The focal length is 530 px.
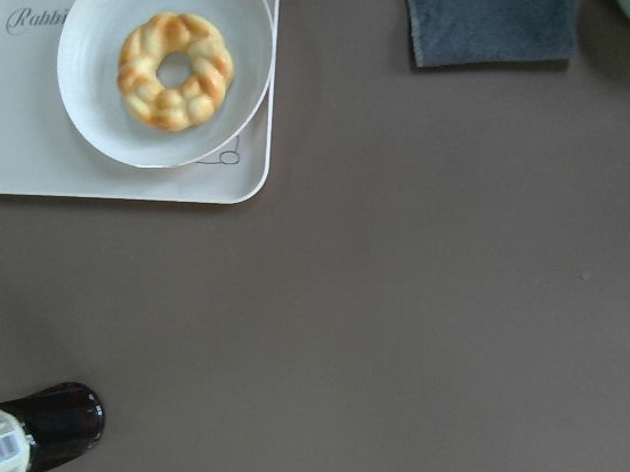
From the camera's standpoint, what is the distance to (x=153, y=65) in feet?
1.506

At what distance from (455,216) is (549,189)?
7.3 centimetres

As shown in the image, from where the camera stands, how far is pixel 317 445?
43.0 centimetres

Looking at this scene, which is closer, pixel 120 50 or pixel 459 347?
pixel 459 347

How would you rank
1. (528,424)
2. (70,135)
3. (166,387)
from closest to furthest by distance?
(528,424) < (166,387) < (70,135)

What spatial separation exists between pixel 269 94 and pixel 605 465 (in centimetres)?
39.0

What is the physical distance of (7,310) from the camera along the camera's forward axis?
0.488 metres

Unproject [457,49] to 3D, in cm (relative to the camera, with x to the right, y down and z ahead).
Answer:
(11.6, -15.2, 43.3)

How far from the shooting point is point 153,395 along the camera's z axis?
457mm

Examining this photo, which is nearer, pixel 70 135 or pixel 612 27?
pixel 612 27

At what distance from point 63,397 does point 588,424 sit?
41.5cm

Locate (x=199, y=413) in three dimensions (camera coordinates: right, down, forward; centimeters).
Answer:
(-9.9, 15.2, 44.9)

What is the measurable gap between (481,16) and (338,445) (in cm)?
36.7

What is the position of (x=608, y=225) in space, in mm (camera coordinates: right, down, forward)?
(224, -8, 406)

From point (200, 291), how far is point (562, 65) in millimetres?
350

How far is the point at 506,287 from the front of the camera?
0.415 m

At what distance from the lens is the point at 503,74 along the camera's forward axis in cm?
42.8

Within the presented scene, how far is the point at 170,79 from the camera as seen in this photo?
1.534ft

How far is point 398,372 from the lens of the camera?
0.423 m

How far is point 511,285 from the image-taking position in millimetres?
414

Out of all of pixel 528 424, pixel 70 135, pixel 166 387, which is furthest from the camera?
pixel 70 135

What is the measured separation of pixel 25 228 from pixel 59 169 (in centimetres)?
6.5
